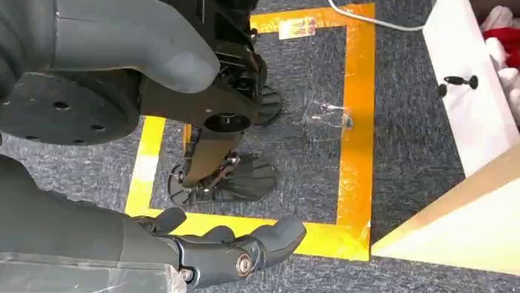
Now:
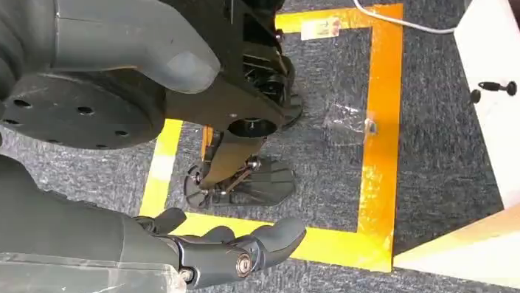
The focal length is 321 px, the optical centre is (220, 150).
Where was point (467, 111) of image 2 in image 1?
[436, 104]
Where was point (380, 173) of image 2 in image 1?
[357, 166]
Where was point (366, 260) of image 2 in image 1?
[346, 250]
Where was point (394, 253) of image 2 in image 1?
[371, 242]
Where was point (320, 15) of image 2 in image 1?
[296, 15]
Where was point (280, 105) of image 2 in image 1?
[253, 100]
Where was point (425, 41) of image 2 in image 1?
[396, 39]
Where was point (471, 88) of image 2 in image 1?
[439, 83]
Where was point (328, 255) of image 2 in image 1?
[309, 247]
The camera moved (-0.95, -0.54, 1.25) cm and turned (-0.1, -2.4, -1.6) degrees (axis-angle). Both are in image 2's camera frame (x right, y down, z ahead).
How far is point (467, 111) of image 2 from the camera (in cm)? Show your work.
In image 1: (436, 104)
Lens distortion: small
Without the rotation = (436, 104) rotated by (0.1, 2.4, 1.6) degrees = (457, 108)
Disparity in x = 457 - 467 = -10 px
Pixels from centre = 457 - 220 = 237 px
Depth = (focal length * move right - pixels from centre * move ahead) / disparity = (321 * (-0.95) - 237 * 1.25) / (-10) = (-304.95 - 296.25) / (-10) = -601.2 / (-10) = 60.1 cm
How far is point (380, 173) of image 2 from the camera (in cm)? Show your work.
In image 1: (357, 166)
Lens distortion: small
Without the rotation = (357, 166) rotated by (0.1, 2.4, 1.6) degrees = (373, 170)
Disparity in x = 373 - 380 = -7 px, too small to triangulate
Depth by eye ≈ 61.9 cm
